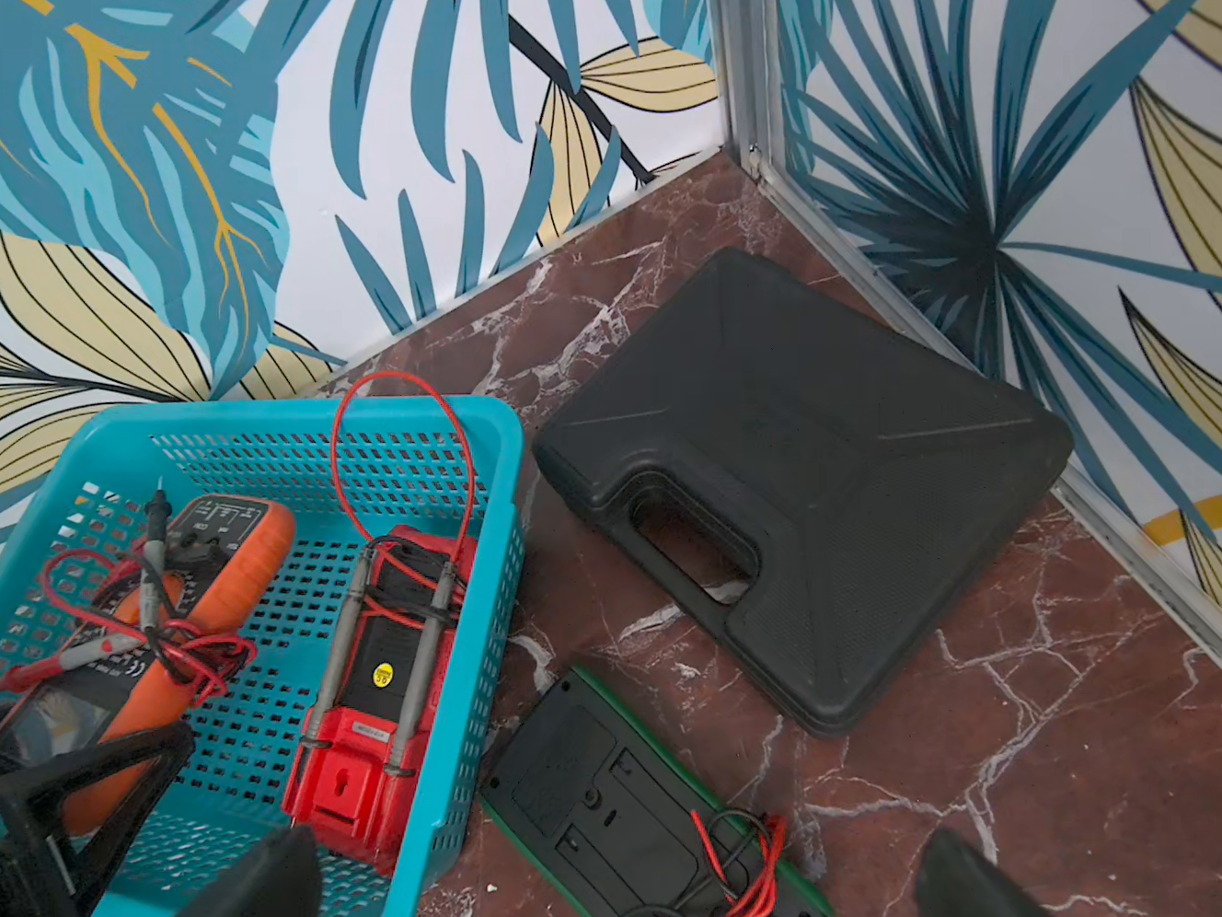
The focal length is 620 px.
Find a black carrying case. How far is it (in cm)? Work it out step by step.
Pixel: (857, 466)
Endpoints: (638, 331), (957, 595)
Apparent size = sqrt((957 - 638)**2 + (595 - 331)**2) = 414 px
Real size ~ 22.6 cm
Distance from the camera = focal length * real size / apparent size = 620 * 22.6 / 414 = 33.8 cm
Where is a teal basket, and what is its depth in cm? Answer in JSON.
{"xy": [194, 447], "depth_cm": 43.9}
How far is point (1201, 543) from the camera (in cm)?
33.9
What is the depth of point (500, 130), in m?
0.50
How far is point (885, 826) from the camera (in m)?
0.31
